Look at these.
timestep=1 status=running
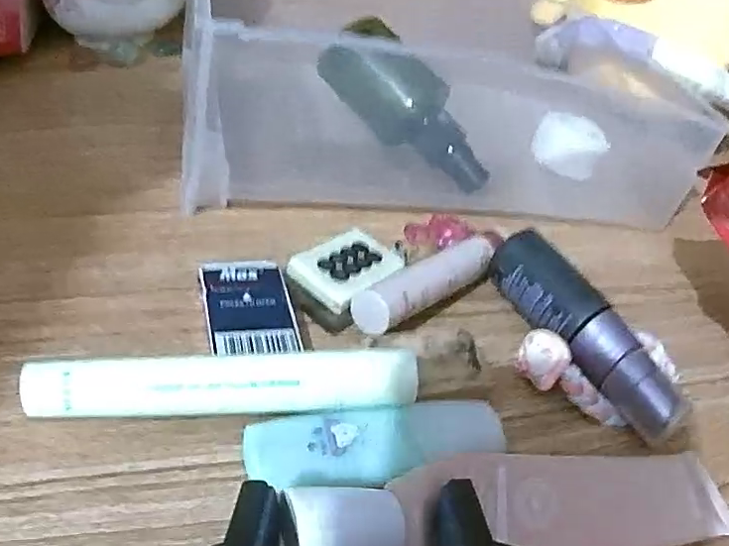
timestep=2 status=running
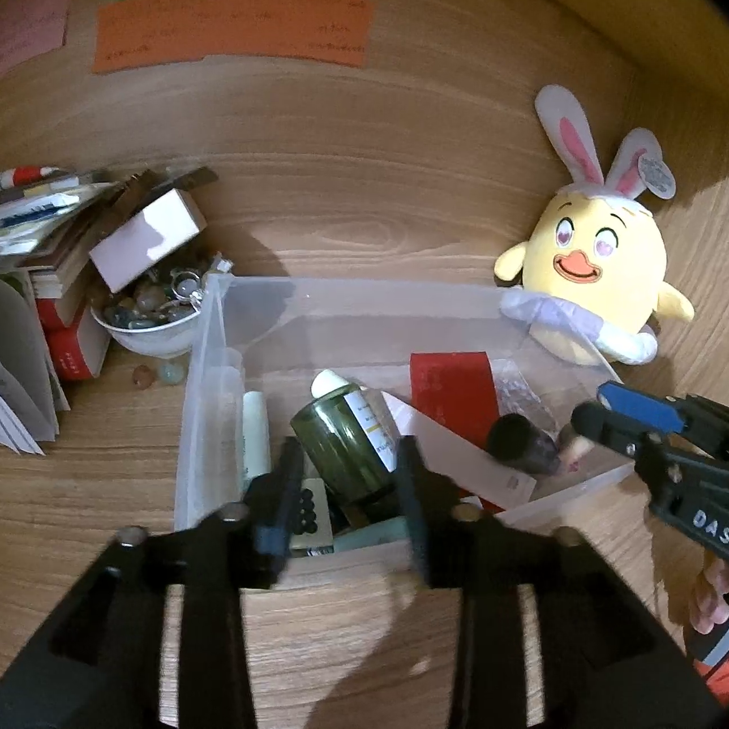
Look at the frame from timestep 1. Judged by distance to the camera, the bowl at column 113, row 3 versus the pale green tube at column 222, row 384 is farther.
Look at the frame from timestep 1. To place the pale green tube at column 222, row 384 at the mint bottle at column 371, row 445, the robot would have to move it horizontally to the right in the image.
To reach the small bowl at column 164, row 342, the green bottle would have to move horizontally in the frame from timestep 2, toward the left.
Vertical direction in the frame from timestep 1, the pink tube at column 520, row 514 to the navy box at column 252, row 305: up.
